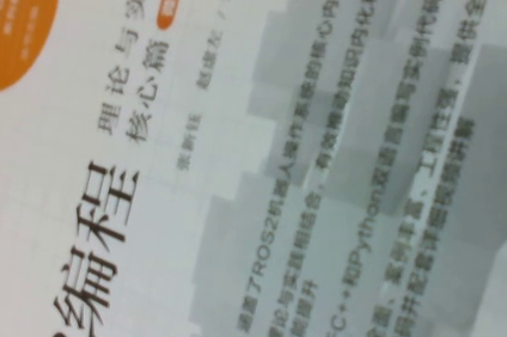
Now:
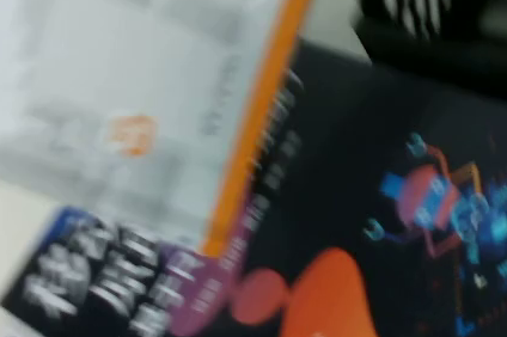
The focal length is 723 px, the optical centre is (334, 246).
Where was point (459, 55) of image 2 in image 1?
out of view
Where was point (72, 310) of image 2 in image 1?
out of view
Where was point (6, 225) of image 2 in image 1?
out of view
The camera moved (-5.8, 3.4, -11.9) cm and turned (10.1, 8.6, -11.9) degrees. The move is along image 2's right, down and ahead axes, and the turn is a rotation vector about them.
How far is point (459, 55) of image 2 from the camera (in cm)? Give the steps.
In image 1: out of view, so can't triangulate
Depth ≈ 29.8 cm
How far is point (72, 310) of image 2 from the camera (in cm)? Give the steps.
In image 1: out of view, so can't triangulate
Depth ≈ 33.4 cm
